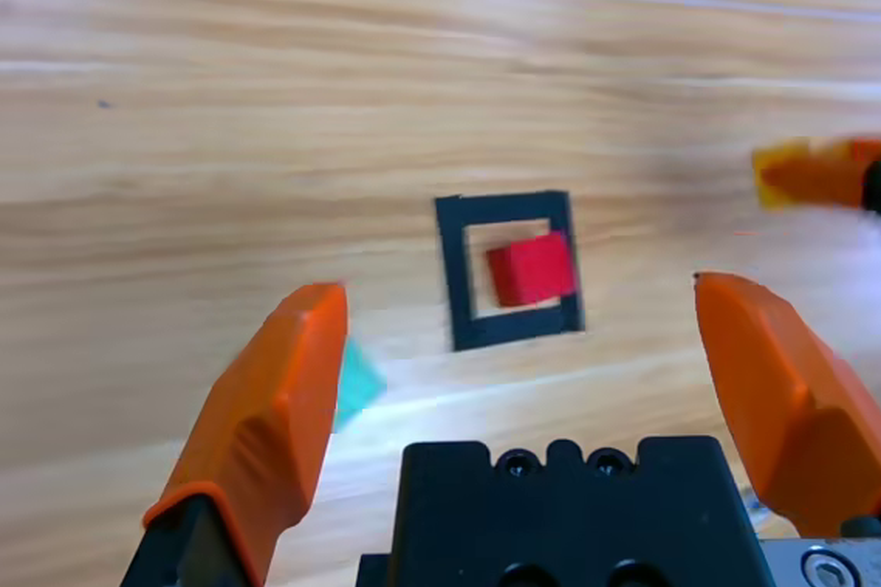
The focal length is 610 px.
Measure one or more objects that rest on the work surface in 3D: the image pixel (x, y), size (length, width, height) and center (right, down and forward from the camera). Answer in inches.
- red cube: [538, 270]; [1.8, 1.5, 1.6]; [2.2, -0.5, 15.7] in

